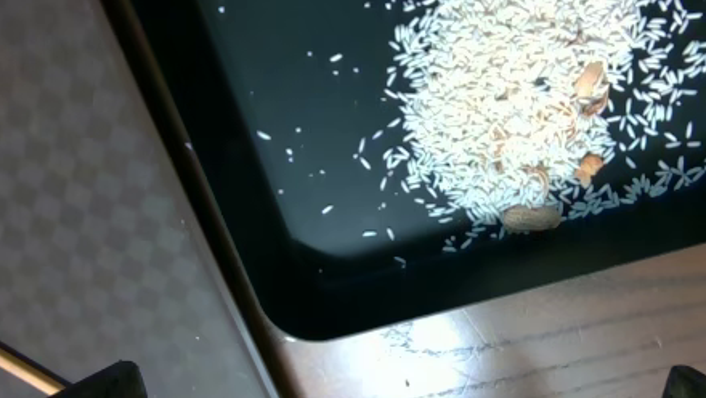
(1) What's the as-the-crow-flies distance from the spot at pixel x=389, y=69 to the spot at pixel x=316, y=272?
(A) 10.7 cm
(B) 16.9 cm
Solution: A
(2) what is distance of the spot at pixel x=390, y=26 to the camera
(A) 13.8 cm
(B) 8.1 cm
(C) 23.2 cm
Solution: C
(3) Guess how far the spot at pixel x=121, y=124 is from the lens.
(A) 26.0 cm
(B) 16.4 cm
Solution: A
(4) How far off is the spot at pixel x=406, y=345 from the spot at pixel x=106, y=20?
(A) 21.5 cm
(B) 51.1 cm
(C) 13.9 cm
(D) 33.1 cm
Solution: A
(5) If you measured straight from the spot at pixel x=318, y=296 to the spot at pixel x=121, y=124 with a ruler, what would you get?
(A) 12.6 cm
(B) 17.8 cm
Solution: A
(6) Can you tell if the spot at pixel x=316, y=272 is more than 54 cm away from the camera?
(A) No
(B) Yes
Solution: A
(7) distance from camera to the spot at pixel x=389, y=69?
(A) 14.6 cm
(B) 23.7 cm
Solution: B
